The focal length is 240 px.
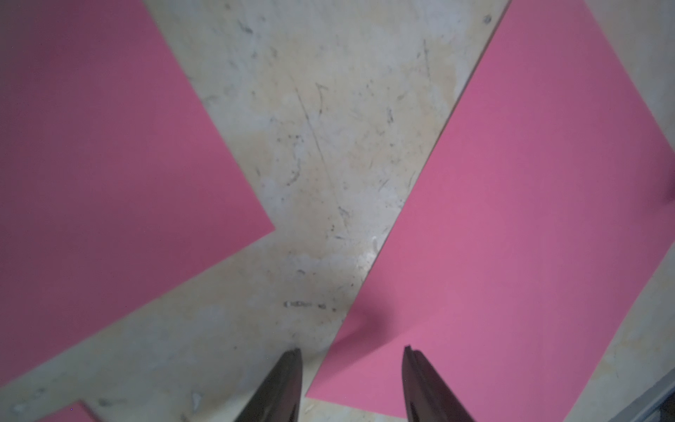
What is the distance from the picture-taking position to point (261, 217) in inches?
3.07

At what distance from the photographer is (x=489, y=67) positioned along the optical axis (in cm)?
8.9

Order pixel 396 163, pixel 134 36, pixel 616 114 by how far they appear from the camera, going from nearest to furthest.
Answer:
pixel 134 36, pixel 396 163, pixel 616 114

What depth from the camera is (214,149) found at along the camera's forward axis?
2.75 inches

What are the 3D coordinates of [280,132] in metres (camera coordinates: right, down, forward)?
(-0.020, -0.026, 0.074)

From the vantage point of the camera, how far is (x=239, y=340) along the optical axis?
3.36 inches

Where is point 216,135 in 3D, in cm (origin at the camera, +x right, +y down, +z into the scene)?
(-3.7, -2.3, 6.9)

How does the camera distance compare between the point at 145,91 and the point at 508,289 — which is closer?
the point at 145,91

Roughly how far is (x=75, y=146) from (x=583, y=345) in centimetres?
26.0

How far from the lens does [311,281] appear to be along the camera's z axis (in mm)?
88

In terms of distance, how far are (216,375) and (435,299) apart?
9.3 cm

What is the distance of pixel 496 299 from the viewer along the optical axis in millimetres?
119

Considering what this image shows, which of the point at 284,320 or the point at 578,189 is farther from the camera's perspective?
the point at 578,189

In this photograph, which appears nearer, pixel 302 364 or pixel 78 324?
pixel 78 324

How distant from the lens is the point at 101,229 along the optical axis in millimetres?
66

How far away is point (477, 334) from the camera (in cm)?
12.1

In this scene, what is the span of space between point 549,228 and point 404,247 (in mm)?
82

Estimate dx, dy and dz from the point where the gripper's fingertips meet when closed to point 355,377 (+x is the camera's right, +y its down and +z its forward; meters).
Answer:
(0.005, 0.014, 0.009)

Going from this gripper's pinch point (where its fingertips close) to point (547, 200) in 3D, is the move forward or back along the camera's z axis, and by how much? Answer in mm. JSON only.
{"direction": "forward", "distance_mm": 19}

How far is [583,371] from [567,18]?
0.198 meters

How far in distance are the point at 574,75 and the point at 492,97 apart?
0.044 m

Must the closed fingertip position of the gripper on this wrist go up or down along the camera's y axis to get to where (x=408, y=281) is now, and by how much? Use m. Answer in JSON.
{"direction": "up", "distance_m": 0.026}

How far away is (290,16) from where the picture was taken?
0.068 metres

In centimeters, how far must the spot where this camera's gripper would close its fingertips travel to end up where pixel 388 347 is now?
2.3

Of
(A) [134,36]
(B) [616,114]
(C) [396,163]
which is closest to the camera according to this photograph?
(A) [134,36]

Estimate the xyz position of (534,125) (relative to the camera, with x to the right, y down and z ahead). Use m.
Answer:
(0.082, -0.038, 0.101)
